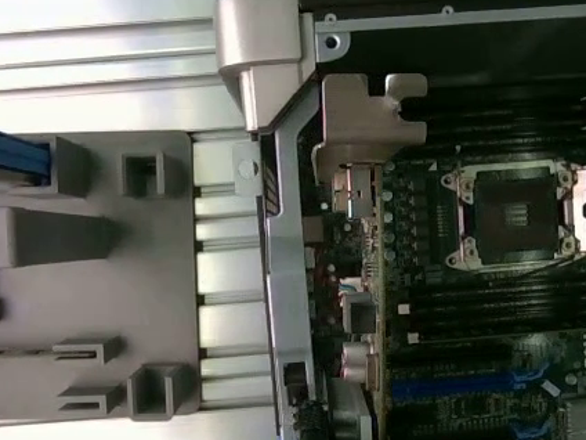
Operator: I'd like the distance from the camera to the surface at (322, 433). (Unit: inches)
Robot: 5.0 inches
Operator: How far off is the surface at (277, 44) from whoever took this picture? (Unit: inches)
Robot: 9.3 inches
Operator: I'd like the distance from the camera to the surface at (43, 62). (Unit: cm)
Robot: 41.5 centimetres
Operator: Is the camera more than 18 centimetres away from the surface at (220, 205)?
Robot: Yes
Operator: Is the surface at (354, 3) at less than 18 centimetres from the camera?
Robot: No
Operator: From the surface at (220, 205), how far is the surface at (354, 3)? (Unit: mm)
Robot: 204 millimetres
